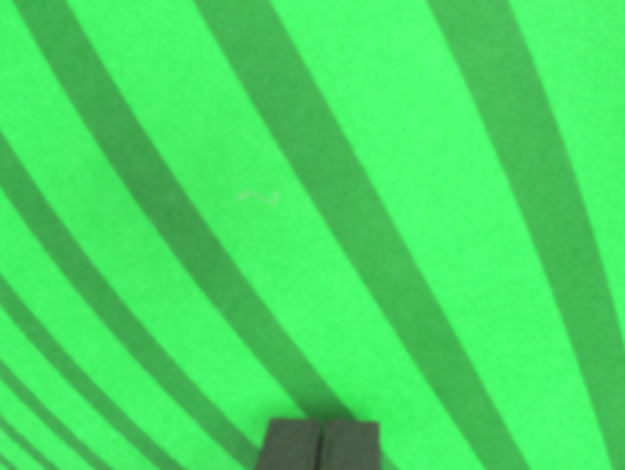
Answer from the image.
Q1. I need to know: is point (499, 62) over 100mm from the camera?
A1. Nope

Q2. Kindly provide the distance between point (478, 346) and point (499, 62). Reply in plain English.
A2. distance from point (478, 346) to point (499, 62) is roughly 52mm

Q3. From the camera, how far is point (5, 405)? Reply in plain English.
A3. Point (5, 405) lies at roughly 142mm from the camera.

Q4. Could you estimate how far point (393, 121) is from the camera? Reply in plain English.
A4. The z-distance from the camera to point (393, 121) is 74mm.

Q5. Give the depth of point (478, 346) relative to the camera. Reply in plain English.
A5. Seen from the camera, point (478, 346) lies at a depth of 92mm.

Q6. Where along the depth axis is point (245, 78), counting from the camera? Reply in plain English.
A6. Point (245, 78) sits 75mm from the camera.

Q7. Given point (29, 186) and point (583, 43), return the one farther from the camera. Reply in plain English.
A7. Of point (29, 186) and point (583, 43), the one sitting further away is point (29, 186).

